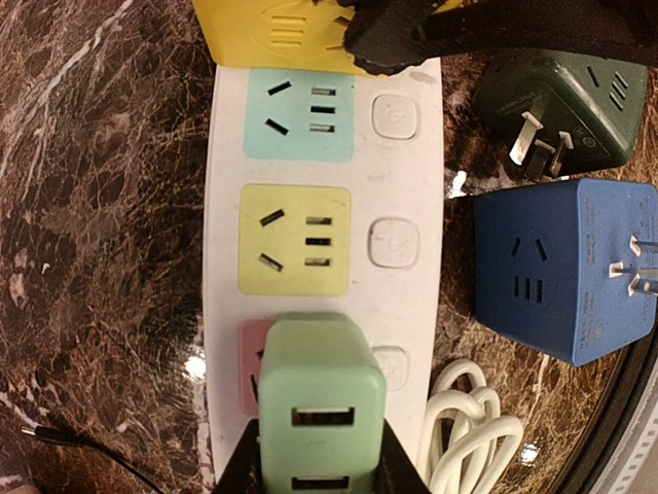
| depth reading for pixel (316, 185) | 0.107 metres |
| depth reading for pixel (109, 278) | 0.129 metres |
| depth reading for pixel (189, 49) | 0.128 metres |
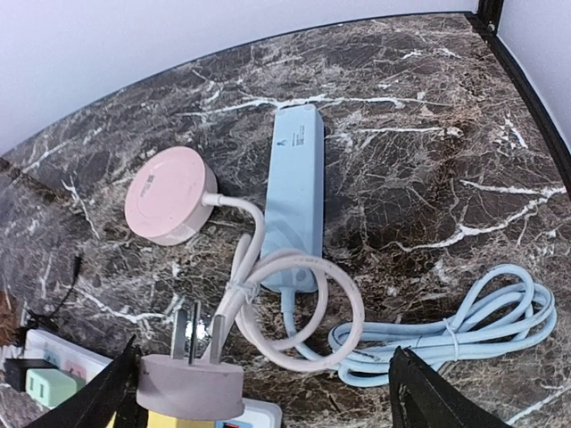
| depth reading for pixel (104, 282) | 0.302 metres |
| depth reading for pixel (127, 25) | 0.377 metres |
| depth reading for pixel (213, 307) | 0.256 metres |
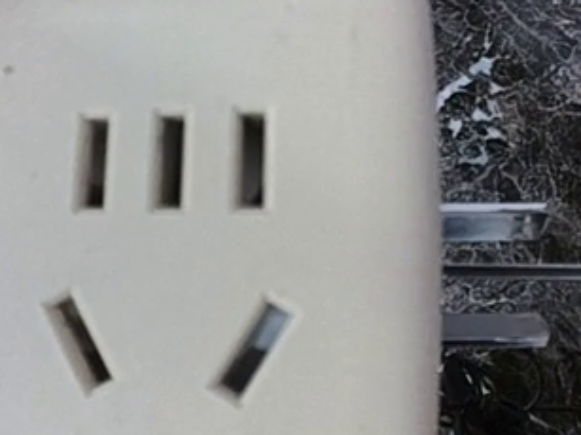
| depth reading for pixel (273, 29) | 0.048 metres |
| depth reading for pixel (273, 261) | 0.046 metres |
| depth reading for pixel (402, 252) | 0.045 metres |
